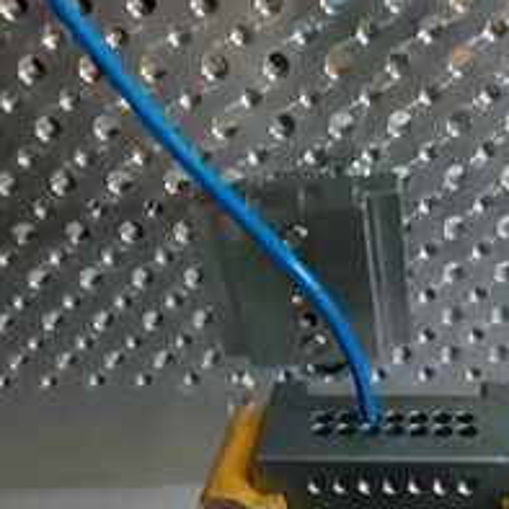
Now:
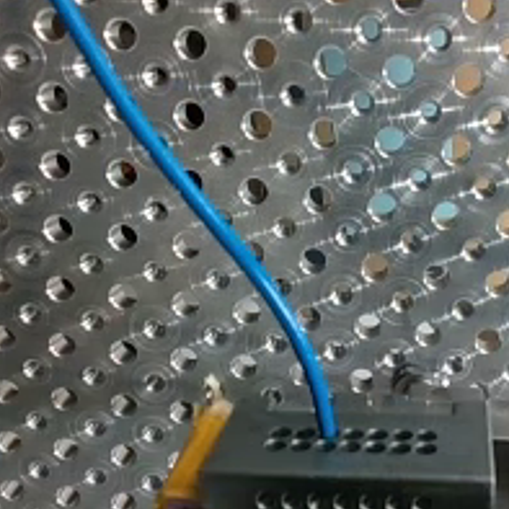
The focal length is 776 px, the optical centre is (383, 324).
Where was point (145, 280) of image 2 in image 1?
[122, 109]
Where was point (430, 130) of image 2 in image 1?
out of view
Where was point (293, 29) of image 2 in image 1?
out of view
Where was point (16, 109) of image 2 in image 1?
out of view
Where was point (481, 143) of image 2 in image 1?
out of view
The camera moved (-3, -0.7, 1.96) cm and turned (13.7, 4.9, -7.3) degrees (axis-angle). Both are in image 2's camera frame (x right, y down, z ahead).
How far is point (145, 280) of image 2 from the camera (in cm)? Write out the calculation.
In image 1: (122, 109)
Lens distortion: small
Corrected for the turn = (122, 109) rotated by (-13.7, -4.9, 7.3) degrees = (76, 261)
Shift in x = 76 - 145 = -69 px
Pixels from centre = 76 - 383 = -307 px
Depth = (focal length * move right - pixels from centre * move ahead) / shift = (776 * (-3) - (-307) * 1.96) / (-69) = (-2328 - (-601.72)) / (-69) = -1726.28 / (-69) = 25.0 cm
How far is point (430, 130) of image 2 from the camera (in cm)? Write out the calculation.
In image 1: out of view, so can't triangulate
Estimated depth ~ 23.2 cm
